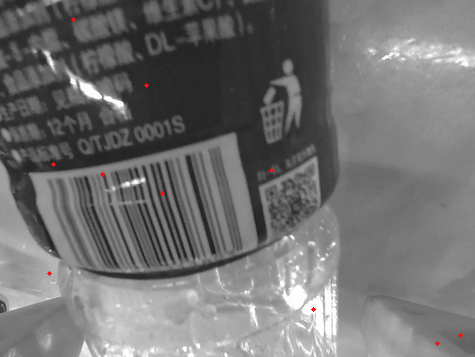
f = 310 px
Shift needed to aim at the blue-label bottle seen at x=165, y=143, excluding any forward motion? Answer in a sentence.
Getting the TCP in line with the blue-label bottle seen at x=165, y=143 takes 10 millimetres to the left and 58 millimetres up.
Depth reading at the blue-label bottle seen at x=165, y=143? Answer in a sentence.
The distance from the camera to the blue-label bottle seen at x=165, y=143 is 49 millimetres.
